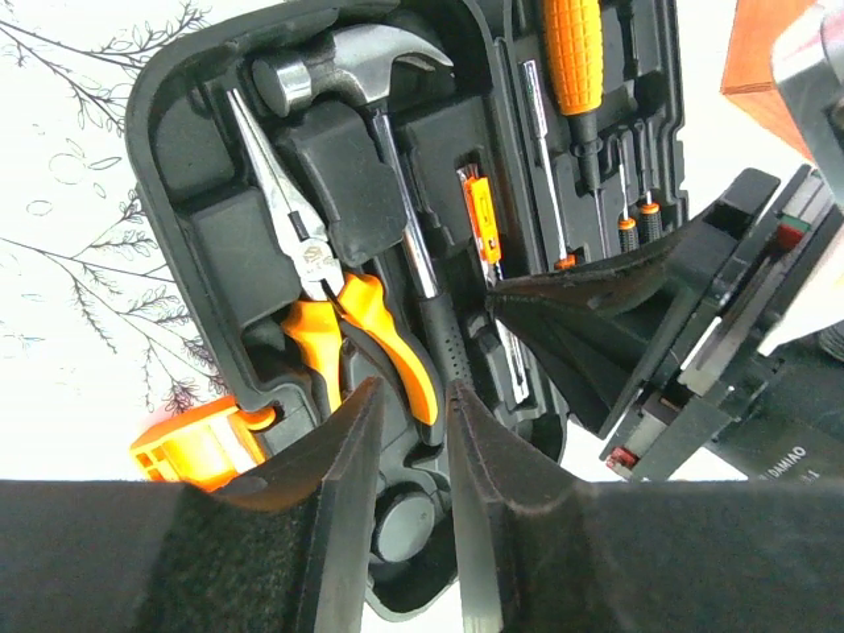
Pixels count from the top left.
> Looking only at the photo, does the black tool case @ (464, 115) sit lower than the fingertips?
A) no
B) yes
A
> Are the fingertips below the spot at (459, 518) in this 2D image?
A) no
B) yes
A
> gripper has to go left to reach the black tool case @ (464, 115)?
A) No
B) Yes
A
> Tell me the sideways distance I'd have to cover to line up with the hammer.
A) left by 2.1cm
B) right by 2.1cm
A
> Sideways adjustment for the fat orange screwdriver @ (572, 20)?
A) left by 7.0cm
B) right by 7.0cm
B
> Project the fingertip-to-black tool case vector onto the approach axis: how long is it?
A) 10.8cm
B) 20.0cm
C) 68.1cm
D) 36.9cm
A
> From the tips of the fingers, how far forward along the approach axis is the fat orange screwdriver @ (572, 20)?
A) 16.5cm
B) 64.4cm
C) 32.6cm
A
